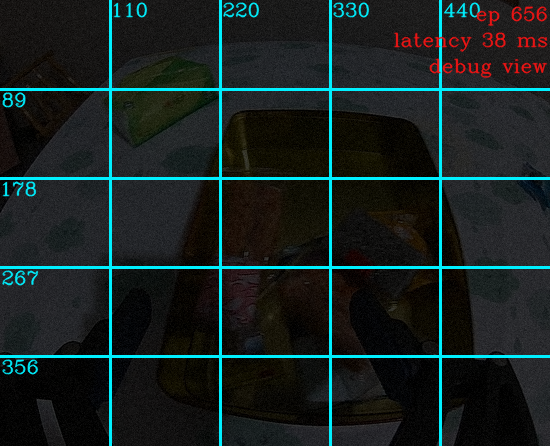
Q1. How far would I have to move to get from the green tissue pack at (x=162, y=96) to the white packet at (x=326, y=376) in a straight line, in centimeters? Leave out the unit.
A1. 32.5

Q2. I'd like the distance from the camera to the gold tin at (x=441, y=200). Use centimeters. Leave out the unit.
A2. 17.5

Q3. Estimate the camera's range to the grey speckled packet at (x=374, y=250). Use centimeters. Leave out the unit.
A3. 15.5

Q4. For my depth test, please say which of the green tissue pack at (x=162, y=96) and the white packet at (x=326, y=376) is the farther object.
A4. green tissue pack

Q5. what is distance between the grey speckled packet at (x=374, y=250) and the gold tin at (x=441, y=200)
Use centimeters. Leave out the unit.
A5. 7.5

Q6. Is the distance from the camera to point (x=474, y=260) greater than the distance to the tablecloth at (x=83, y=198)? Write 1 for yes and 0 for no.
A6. 0

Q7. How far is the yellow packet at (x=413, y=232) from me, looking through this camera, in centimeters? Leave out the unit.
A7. 18.2

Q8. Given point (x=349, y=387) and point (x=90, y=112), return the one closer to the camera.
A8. point (x=349, y=387)

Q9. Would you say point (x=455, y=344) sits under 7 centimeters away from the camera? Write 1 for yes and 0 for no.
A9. 0

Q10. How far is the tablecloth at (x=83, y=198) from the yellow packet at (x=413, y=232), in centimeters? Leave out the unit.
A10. 32.9

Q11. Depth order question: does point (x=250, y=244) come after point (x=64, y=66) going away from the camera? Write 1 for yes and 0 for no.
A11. 0

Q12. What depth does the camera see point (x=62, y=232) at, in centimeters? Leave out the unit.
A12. 23.0

